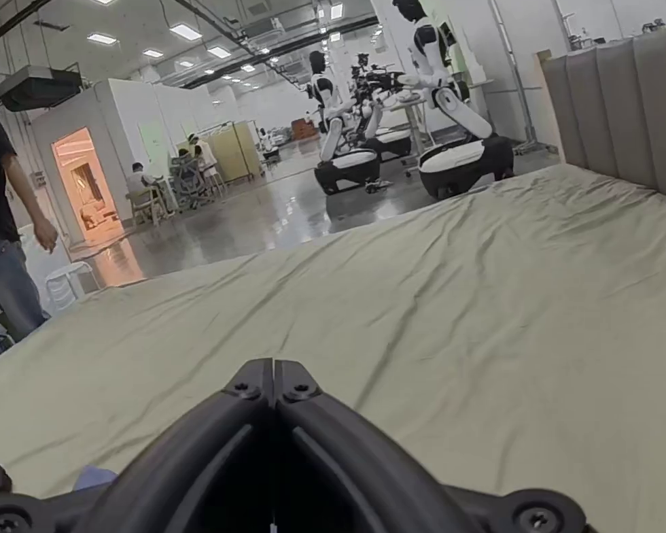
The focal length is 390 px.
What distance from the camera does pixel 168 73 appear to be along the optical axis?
738.6 cm

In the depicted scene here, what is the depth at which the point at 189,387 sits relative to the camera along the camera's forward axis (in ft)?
2.083

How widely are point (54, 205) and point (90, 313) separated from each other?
311.09 inches

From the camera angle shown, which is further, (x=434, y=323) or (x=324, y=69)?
(x=324, y=69)

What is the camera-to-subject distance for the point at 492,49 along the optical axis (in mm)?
3276

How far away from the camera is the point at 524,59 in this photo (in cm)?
278.6

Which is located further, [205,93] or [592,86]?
[205,93]

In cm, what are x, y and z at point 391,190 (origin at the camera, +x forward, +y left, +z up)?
(374.1, -58.1, 72.9)

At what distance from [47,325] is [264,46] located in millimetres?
8600

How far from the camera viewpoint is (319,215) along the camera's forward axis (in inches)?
150.23

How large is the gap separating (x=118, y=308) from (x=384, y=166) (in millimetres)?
4377

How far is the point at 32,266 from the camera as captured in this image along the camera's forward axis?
2.371 meters

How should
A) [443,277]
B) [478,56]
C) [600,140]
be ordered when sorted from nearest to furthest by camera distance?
[443,277] → [600,140] → [478,56]

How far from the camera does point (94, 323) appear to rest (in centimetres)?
107.5

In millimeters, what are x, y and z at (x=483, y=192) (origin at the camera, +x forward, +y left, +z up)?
(1188, -492, 221)

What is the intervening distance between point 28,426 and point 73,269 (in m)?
2.154

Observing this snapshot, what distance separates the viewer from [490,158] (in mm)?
2544

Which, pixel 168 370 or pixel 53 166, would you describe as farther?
pixel 53 166

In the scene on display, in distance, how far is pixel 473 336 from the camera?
562mm

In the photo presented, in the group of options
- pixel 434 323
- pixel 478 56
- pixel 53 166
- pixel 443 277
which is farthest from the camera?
pixel 53 166

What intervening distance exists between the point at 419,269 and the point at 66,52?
9.327 metres

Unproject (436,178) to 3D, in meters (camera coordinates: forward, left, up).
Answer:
(2.703, -0.762, 0.612)

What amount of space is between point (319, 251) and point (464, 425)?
0.793 m
